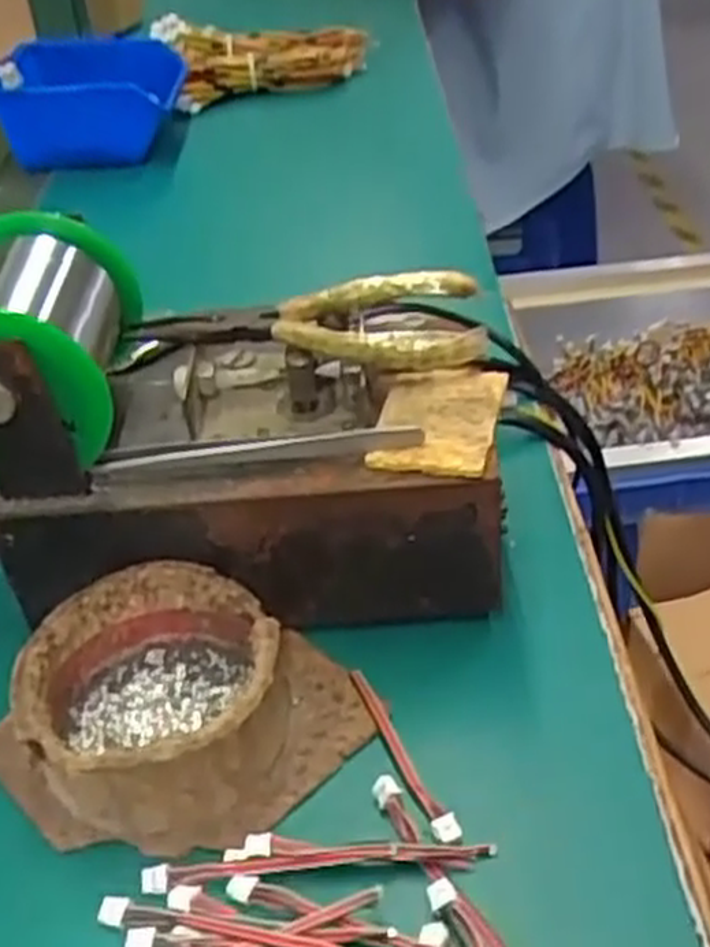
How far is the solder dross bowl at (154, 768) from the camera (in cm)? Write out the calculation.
Edge pixels: (140, 564), (140, 846)
Real span ≈ 9.4 cm
Apparent span = 846 − 564 = 282 px
Focal length ≈ 1040 px
Distance = focal length × real span / apparent span = 1040 × 9.4 / 282 = 34.7 cm
